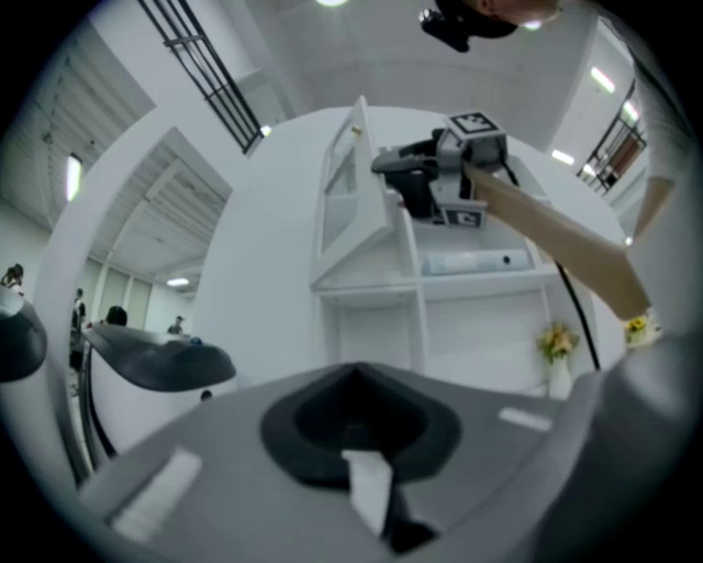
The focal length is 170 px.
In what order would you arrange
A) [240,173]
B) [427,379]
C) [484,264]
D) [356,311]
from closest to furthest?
[427,379], [484,264], [356,311], [240,173]

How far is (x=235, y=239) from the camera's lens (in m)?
0.960

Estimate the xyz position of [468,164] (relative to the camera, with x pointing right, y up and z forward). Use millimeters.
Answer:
(156, 158, 167)

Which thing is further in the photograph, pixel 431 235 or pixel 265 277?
pixel 265 277

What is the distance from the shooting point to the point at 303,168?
41.95 inches

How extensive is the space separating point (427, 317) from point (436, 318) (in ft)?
0.111

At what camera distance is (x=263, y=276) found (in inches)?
31.59

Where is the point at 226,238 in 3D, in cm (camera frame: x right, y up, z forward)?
(-89.0, 31.4, 99.2)

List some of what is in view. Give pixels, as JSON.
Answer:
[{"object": "door", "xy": [349, 194]}]

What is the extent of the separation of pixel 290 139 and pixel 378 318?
194.8cm

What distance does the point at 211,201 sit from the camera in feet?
5.171

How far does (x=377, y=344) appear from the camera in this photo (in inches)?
22.89

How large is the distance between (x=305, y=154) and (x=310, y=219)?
2.558 ft

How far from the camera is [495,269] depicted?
0.361 metres

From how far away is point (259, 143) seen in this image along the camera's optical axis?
5.257 feet

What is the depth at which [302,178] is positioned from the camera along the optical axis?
1.019m

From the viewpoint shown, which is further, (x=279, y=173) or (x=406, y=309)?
(x=279, y=173)

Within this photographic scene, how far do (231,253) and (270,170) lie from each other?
80.7cm
